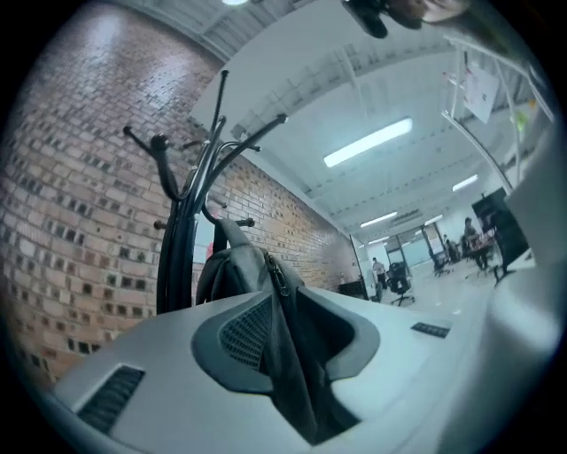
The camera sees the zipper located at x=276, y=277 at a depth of 143 millimeters.
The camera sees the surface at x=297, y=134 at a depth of 1483 millimeters.
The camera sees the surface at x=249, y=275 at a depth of 129 millimeters.
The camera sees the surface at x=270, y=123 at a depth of 219 millimeters.
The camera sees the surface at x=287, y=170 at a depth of 2039 millimeters.
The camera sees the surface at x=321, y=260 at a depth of 1917 millimeters.
